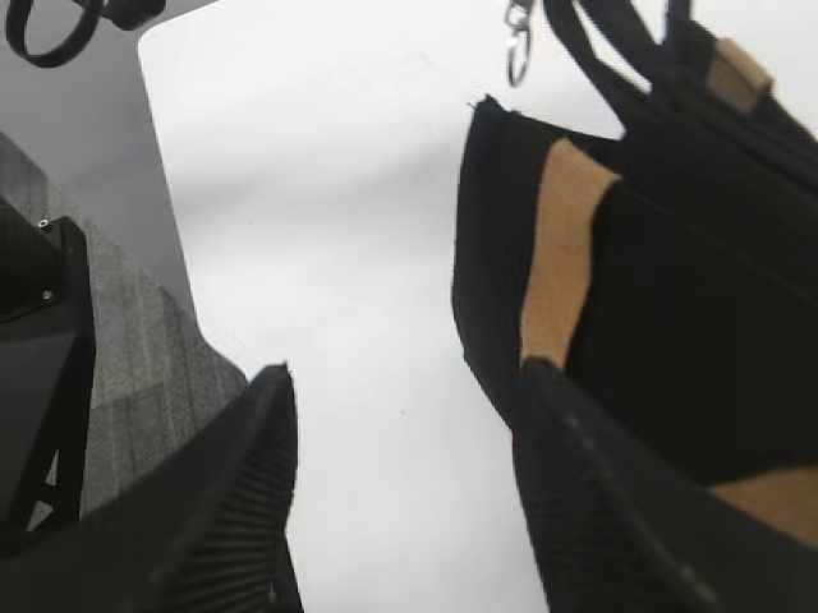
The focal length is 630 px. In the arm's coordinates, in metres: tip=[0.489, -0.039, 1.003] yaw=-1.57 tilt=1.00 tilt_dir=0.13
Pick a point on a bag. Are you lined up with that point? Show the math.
Bag: pixel (690, 308)
Going straight down, the gripper lands at: (487, 575)
Gap right in the image ≈ 0.081 m
Gap up in the image ≈ 0.058 m
Image right, in the arm's axes = (cos(yaw), sin(yaw)) = (cos(-1.57), sin(-1.57)) = (0.001, -1.000)
Image up, in the arm's axes = (-sin(yaw), cos(yaw)) = (1.000, 0.001)
Move = gap right × image right + gap up × image up = 0.081 × (0.001, -1.000) + 0.058 × (1.000, 0.001) = (0.058, -0.081) m
Goal = tip + move = (0.489, -0.039) + (0.058, -0.081) = (0.547, -0.120) m
Distance to move = √(0.058² + (-0.081)²) = 0.100 m
Lined up (within 0.02 m)? 0.100 ≥ 0.02, so no
